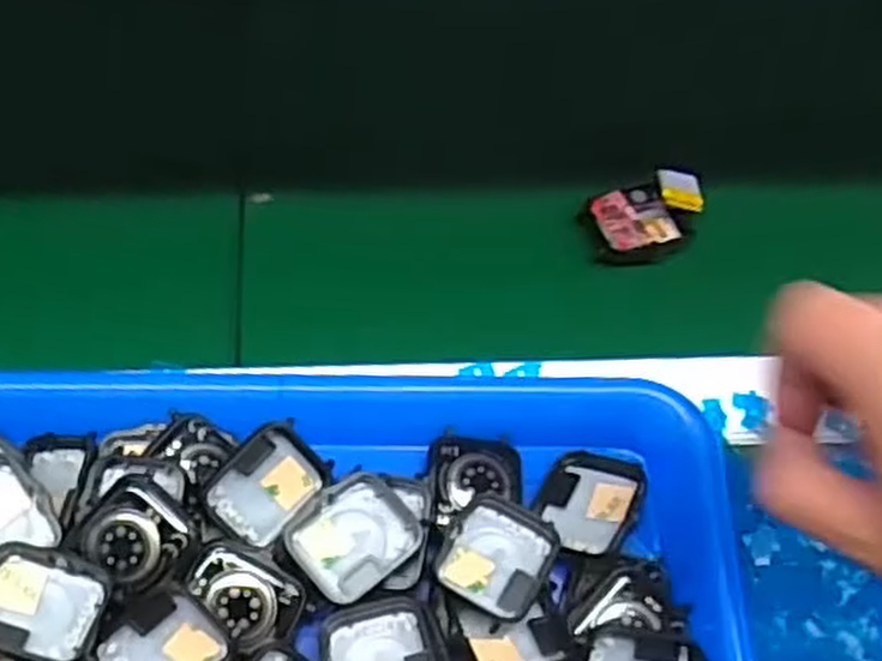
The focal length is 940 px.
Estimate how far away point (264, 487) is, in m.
0.34
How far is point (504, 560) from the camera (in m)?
0.33
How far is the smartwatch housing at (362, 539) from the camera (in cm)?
33.5
